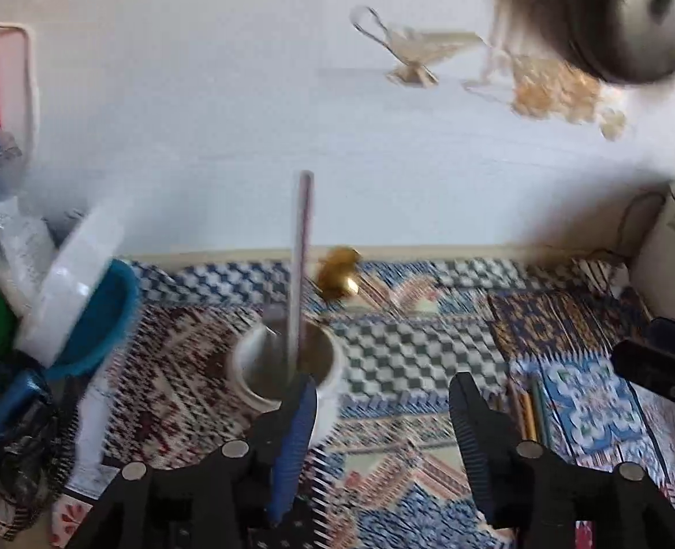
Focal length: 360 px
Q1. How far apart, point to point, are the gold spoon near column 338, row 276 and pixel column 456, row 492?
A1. approximately 21.8 cm

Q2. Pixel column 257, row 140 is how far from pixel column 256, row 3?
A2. approximately 14.8 cm

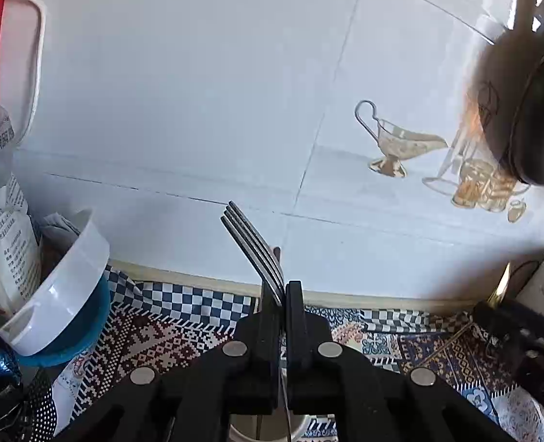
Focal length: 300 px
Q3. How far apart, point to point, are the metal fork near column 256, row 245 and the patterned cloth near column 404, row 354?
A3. approximately 41.9 cm

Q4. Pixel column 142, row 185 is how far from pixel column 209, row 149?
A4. approximately 9.7 cm

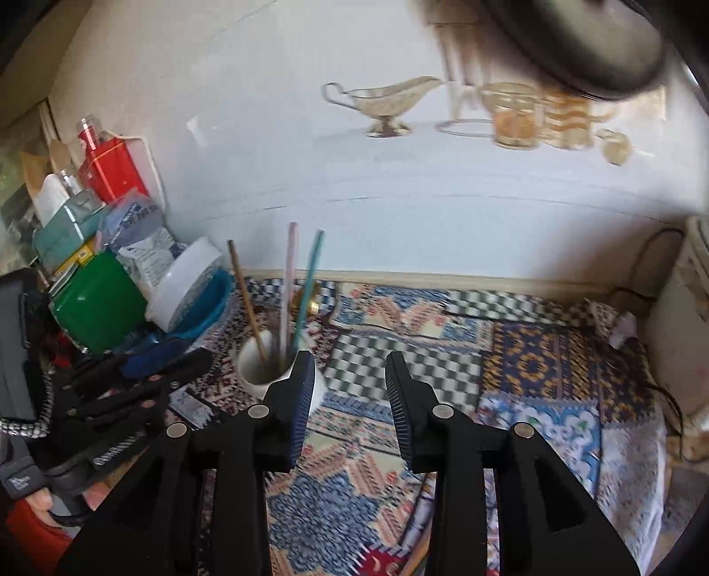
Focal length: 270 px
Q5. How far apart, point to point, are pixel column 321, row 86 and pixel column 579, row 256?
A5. approximately 39.9 cm

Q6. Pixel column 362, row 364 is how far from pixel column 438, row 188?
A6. approximately 24.8 cm

